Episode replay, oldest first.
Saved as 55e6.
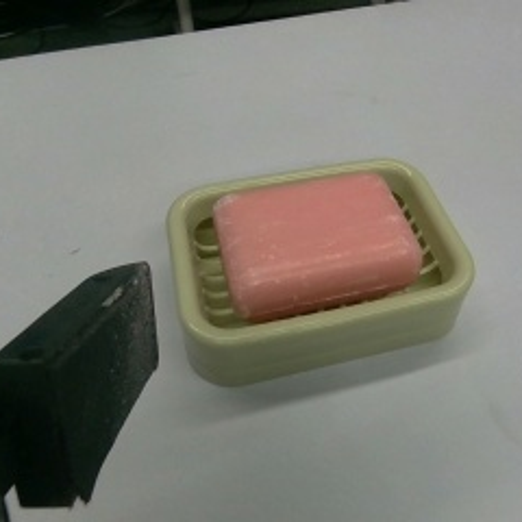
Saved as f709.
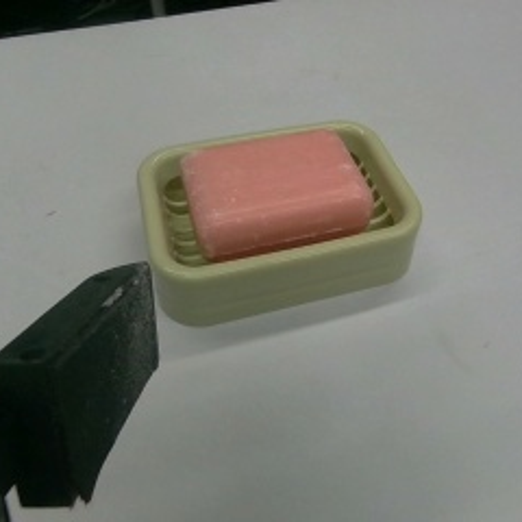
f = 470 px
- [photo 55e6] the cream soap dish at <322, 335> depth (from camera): 18.1 cm
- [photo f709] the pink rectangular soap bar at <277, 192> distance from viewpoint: 19.6 cm
